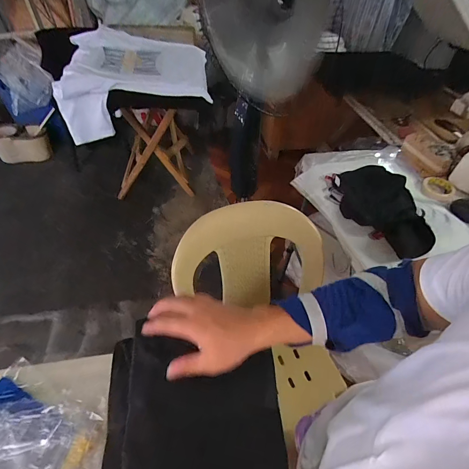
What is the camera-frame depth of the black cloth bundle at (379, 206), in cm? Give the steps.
Opposite edges: (361, 167), (407, 259)
Physical span across the view ≈ 30.6 cm
Apparent span = √((407 − 361)² + (259 − 167)²) = 103 px
Focal length ≈ 300 px
Distance = focal length × physical span / apparent span = 300 × 30.6 / 103 = 89.1 cm
